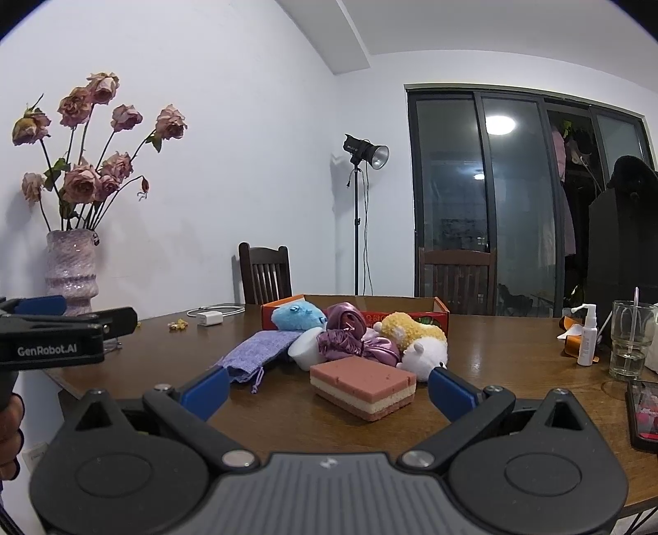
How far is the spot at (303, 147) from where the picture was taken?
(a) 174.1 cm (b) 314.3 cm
(a) 174.1 cm
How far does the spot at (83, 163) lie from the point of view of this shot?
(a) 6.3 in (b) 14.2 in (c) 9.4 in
(b) 14.2 in
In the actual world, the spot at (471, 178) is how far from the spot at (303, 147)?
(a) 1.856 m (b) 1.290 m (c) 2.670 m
(b) 1.290 m
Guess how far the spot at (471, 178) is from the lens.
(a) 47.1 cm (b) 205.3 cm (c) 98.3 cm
(b) 205.3 cm
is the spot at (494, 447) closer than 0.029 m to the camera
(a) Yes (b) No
(b) No
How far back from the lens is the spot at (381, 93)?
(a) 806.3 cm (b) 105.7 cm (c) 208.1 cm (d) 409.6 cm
(c) 208.1 cm
